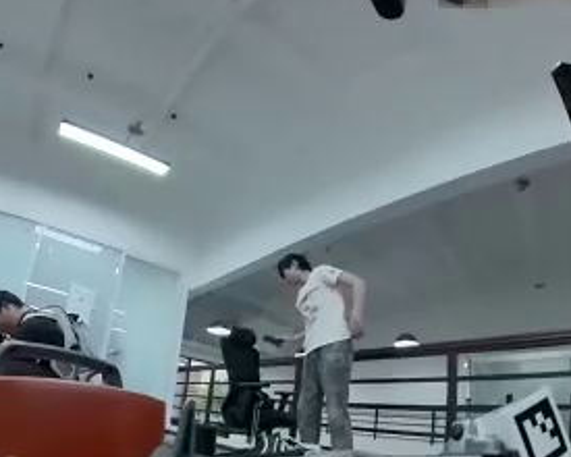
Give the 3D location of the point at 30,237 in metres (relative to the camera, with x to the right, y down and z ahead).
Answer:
(-3.044, -0.111, 3.111)

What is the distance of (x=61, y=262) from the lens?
3.287 m

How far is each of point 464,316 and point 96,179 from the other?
21.646ft

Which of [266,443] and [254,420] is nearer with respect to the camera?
[266,443]

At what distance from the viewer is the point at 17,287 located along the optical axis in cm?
276.1

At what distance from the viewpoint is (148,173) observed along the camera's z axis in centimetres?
462.0

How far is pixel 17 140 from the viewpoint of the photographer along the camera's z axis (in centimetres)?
341.1

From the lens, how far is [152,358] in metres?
3.738

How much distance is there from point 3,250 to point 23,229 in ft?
1.264

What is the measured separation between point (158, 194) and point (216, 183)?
2.981ft

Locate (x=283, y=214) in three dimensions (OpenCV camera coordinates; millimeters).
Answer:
(-22, -154, 3758)

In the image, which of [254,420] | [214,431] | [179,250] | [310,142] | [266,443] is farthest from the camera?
[179,250]

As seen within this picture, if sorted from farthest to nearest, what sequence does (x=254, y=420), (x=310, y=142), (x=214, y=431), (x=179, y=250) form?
(x=179, y=250)
(x=310, y=142)
(x=214, y=431)
(x=254, y=420)

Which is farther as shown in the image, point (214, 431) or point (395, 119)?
point (395, 119)

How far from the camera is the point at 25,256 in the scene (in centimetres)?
298.5

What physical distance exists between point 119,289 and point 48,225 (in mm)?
1270

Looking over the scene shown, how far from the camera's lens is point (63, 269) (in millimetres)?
3274

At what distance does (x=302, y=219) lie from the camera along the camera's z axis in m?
3.494

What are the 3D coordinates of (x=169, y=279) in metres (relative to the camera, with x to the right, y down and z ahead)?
(-1.699, 0.696, 4.421)

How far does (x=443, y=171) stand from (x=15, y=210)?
4488mm

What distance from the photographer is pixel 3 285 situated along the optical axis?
263.8cm

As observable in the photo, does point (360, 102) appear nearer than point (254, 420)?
No

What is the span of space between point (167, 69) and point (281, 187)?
187.2cm
